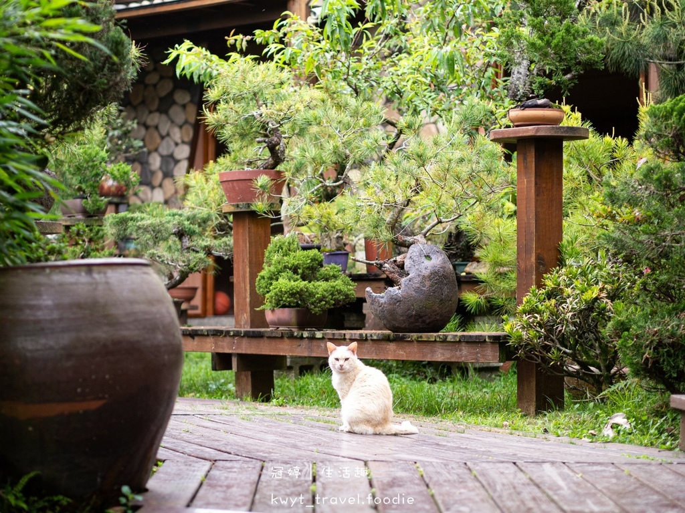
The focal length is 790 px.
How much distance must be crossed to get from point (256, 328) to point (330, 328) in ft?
5.03

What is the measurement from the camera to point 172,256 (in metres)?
6.68

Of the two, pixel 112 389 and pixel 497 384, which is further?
pixel 497 384

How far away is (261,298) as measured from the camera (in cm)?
585

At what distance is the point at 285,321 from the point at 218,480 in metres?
2.79

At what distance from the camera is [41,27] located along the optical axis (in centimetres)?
254

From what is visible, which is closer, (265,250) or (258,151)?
(265,250)

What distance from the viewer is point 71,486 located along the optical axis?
2.21 m

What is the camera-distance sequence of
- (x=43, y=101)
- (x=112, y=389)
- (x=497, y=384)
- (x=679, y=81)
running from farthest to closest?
(x=497, y=384), (x=679, y=81), (x=43, y=101), (x=112, y=389)

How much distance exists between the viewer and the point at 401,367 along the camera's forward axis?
22.8 feet

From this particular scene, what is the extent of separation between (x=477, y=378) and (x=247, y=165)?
2626 millimetres

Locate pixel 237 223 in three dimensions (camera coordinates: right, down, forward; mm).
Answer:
(-778, -246, 5844)

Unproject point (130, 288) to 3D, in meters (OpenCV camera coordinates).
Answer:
(-0.61, 0.09, 2.27)

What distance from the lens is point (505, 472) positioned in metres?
2.74

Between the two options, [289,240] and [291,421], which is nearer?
[291,421]

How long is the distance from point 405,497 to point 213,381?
4.80m

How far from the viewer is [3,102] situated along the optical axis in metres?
2.27

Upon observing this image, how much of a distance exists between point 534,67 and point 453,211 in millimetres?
1385

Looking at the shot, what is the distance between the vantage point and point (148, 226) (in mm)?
6578

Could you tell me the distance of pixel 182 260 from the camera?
22.0ft

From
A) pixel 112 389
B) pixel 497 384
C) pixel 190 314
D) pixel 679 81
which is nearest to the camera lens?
pixel 112 389

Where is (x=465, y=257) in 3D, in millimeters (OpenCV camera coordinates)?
(1060, 9, 6754)

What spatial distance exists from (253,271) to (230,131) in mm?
1144
